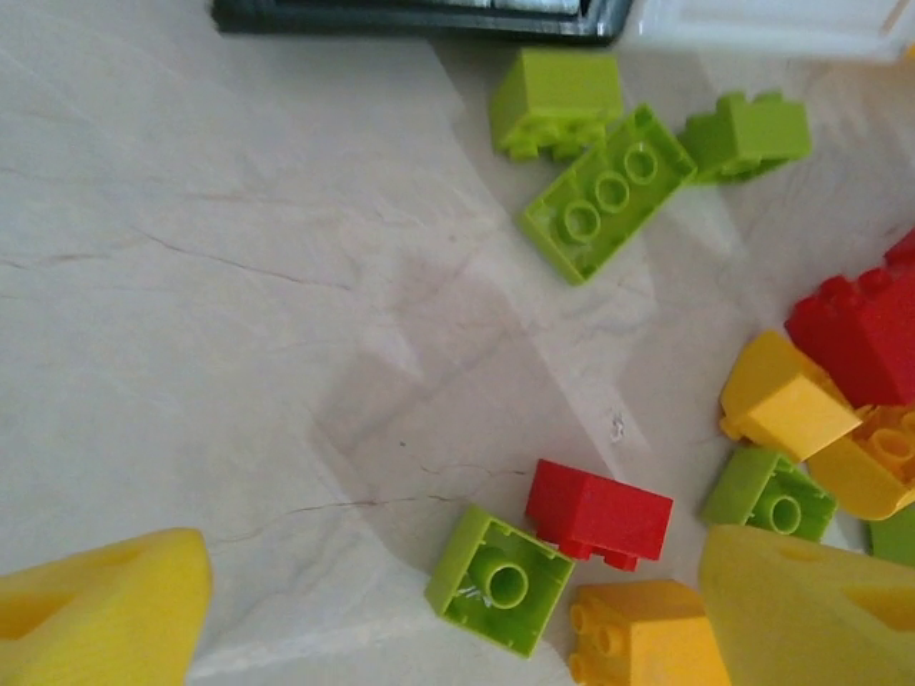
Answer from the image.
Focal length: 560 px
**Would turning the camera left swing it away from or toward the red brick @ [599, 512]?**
Away from.

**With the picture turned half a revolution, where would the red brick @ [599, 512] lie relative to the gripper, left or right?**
Left.

